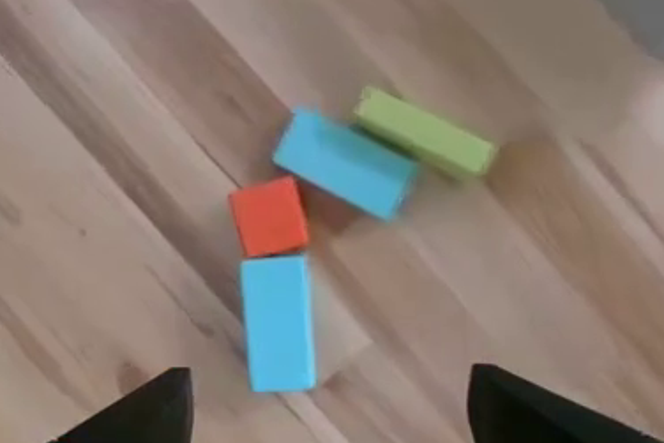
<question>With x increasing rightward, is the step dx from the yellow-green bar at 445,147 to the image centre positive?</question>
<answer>No.</answer>
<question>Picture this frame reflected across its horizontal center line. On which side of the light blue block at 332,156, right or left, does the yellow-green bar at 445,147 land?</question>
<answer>Right.</answer>
